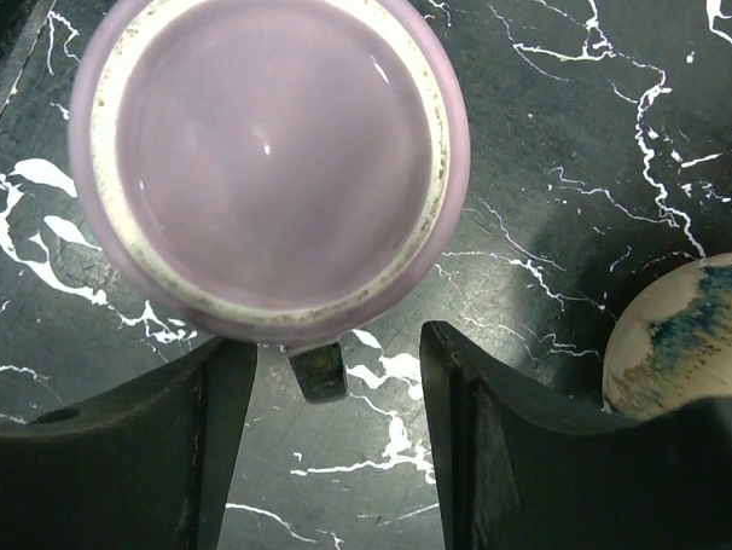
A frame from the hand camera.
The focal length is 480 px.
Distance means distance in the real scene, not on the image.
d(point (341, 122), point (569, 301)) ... 0.149m
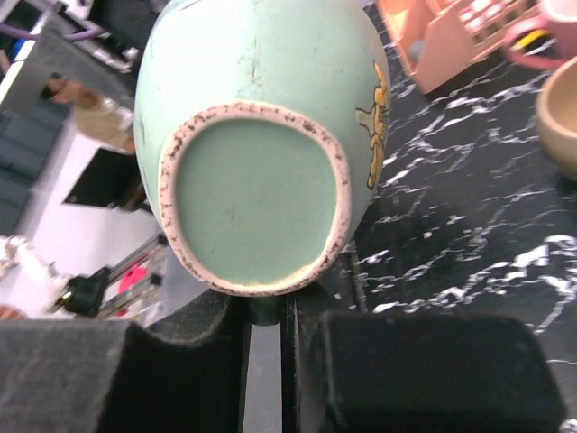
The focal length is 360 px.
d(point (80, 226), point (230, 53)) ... 2.625m
